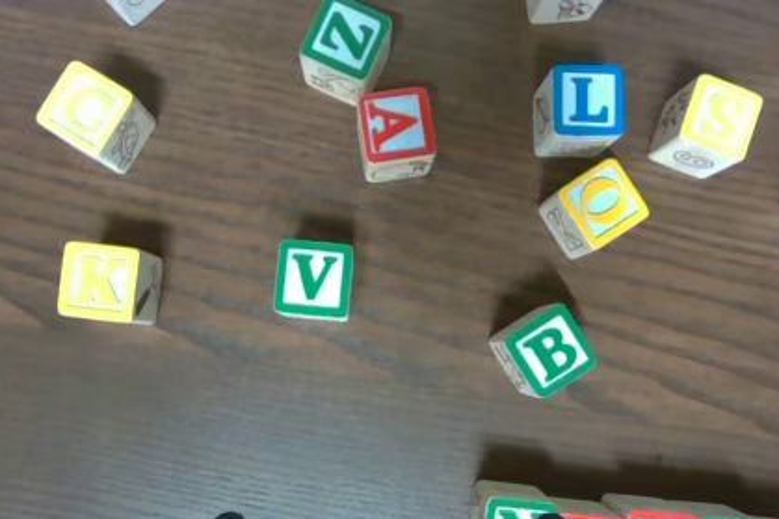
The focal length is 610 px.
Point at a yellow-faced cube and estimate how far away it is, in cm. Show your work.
Pixel: (108, 291)
Endpoints: (106, 321), (113, 247)
Apparent span = √((113 − 106)² + (321 − 247)²) = 74 px
True span ≈ 3.0 cm
Depth = focal length × true span ÷ apparent span = 610 × 3.0 ÷ 74 = 24.7 cm
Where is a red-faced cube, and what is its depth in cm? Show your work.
Pixel: (398, 138)
Endpoints: (390, 92), (403, 176)
Apparent span = √((403 − 390)² + (176 − 92)²) = 85 px
True span ≈ 3.4 cm
Depth = focal length × true span ÷ apparent span = 610 × 3.4 ÷ 85 = 24.4 cm
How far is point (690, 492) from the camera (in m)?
0.281
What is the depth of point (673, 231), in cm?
28.3
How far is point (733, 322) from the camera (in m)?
0.283
